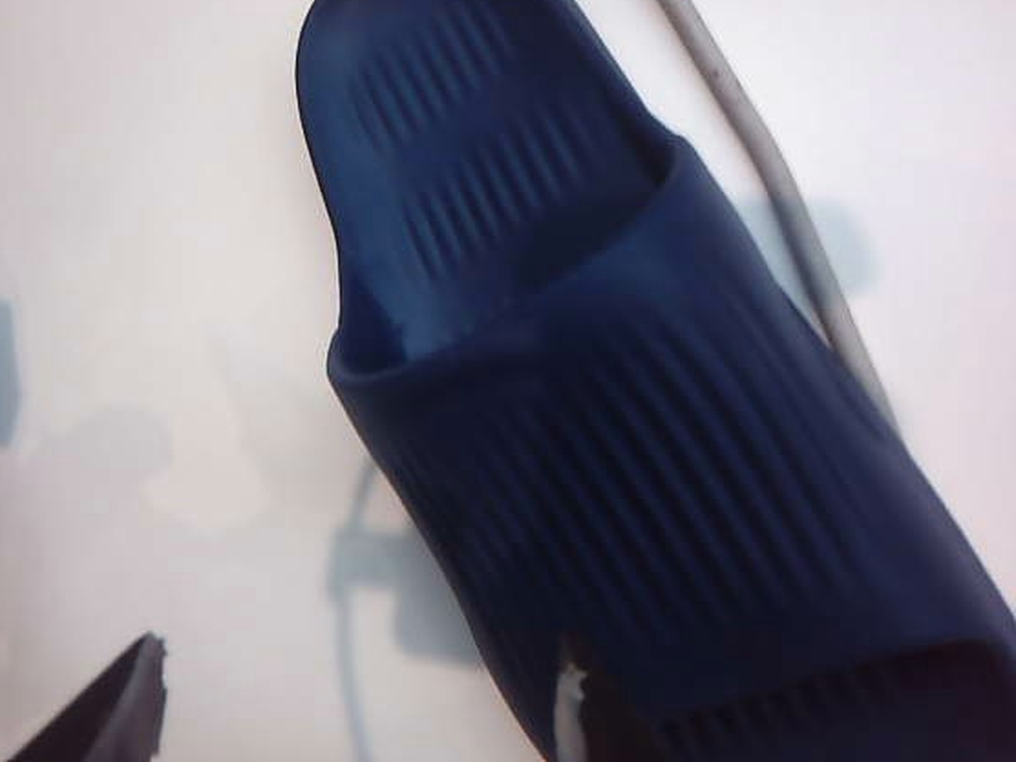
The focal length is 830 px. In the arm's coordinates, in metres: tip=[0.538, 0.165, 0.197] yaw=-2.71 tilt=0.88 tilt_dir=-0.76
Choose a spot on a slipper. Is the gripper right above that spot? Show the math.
Slipper: pixel (640, 468)
Spot straight below the gripper: (572, 596)
Offset right in the picture ~ 0.017 m
Offset up in the picture ~ 0.025 m
Picture right, in the arm's axes = (cos(yaw), sin(yaw)) = (cos(-2.71), sin(-2.71)) = (-0.908, -0.418)
Picture up, in the arm's axes = (-sin(yaw), cos(yaw)) = (0.418, -0.908)
Move = offset right * picture right + offset up * picture up = 0.017 * (-0.908, -0.418) + 0.025 * (0.418, -0.908) = (-0.005, -0.030) m
New position = tip + move = (0.538, 0.165) + (-0.005, -0.030) = (0.533, 0.135) m
Length of the move = sqrt((-0.005)**2 + (-0.030)**2) = 0.030 m
Lined up (within 0.02 m)? 0.030 >= 0.02, so no
